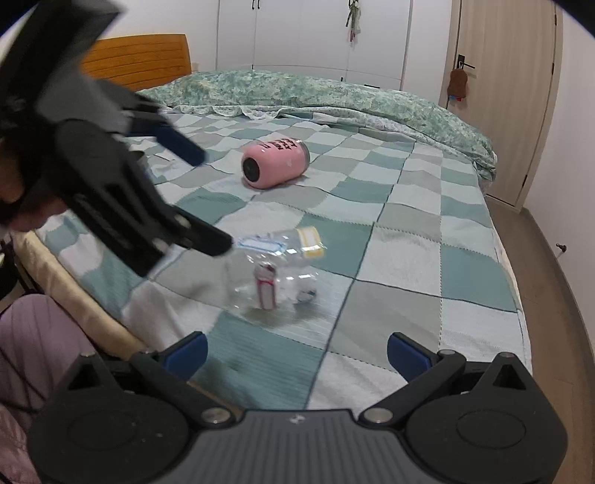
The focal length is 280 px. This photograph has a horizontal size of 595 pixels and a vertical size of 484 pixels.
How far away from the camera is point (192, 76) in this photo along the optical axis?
117.0 cm

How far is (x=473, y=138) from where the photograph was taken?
79.8 cm

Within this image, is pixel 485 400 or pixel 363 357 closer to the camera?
pixel 485 400

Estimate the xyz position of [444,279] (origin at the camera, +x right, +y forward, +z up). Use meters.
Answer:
(0.166, 0.290, -0.013)

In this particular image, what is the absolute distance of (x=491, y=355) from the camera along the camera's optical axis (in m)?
0.204

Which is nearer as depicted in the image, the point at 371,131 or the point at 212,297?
the point at 212,297

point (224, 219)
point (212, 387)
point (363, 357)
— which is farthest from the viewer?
point (224, 219)

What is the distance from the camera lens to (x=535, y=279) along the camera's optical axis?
3.678 feet

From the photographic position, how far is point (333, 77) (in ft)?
5.878

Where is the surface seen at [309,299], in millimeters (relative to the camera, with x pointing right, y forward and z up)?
(9, 268, -30)

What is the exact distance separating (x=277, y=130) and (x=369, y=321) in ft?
2.402

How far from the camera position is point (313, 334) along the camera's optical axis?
0.780ft

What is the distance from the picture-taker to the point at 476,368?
0.078m

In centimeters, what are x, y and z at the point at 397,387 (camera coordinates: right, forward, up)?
(7.7, 19.5, -9.4)

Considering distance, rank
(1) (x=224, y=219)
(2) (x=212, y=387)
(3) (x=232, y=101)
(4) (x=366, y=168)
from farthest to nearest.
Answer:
1. (3) (x=232, y=101)
2. (4) (x=366, y=168)
3. (1) (x=224, y=219)
4. (2) (x=212, y=387)

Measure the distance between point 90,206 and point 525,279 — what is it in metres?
1.654

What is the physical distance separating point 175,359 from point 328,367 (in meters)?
0.141

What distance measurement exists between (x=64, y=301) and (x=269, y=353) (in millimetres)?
257

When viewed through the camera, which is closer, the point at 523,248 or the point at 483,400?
the point at 483,400

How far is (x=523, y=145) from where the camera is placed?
1.422 m

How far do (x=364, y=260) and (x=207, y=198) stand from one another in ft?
0.864

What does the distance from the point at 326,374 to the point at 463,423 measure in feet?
0.547

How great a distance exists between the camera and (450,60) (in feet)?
4.391
